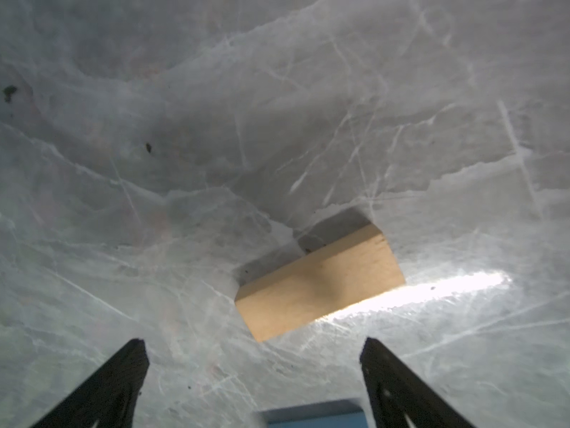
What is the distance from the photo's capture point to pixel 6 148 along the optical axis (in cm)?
12.1

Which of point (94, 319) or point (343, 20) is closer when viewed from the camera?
point (343, 20)

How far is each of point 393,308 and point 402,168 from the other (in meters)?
0.07

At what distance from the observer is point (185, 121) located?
0.11 m

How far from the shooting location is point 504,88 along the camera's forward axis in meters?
0.10

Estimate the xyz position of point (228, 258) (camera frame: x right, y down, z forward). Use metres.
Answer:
(-0.032, 0.022, 0.127)

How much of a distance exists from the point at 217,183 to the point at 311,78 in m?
0.06

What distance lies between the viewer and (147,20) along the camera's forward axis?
104mm

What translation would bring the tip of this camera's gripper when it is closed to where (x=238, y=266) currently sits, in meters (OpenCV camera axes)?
(-0.016, -0.024, 0.034)

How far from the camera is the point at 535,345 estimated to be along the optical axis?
0.416 feet

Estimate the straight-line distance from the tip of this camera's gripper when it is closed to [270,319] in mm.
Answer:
24

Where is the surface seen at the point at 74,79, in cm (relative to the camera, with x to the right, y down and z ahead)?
(-10.7, -6.4, 11.1)

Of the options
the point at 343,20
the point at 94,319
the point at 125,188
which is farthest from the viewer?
the point at 94,319

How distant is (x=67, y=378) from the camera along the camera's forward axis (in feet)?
0.51

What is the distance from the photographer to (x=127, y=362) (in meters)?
0.07

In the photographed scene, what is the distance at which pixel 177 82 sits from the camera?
0.357ft

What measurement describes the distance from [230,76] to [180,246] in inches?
3.35

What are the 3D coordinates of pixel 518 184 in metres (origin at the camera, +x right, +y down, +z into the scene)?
(0.096, -0.012, 0.110)

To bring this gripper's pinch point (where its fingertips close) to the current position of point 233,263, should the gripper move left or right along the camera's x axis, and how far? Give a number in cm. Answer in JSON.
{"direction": "left", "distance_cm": 1.8}

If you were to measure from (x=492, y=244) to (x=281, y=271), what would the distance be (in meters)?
0.10

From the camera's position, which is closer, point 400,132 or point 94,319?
point 400,132

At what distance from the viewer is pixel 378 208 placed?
0.12 metres

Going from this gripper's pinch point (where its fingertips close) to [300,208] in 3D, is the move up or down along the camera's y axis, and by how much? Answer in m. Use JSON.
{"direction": "up", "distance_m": 0.054}

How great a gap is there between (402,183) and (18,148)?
20.5cm

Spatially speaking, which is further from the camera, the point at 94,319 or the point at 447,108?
the point at 94,319

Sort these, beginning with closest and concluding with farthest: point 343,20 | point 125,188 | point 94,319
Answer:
point 343,20
point 125,188
point 94,319

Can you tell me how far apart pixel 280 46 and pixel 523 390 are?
19.5 centimetres
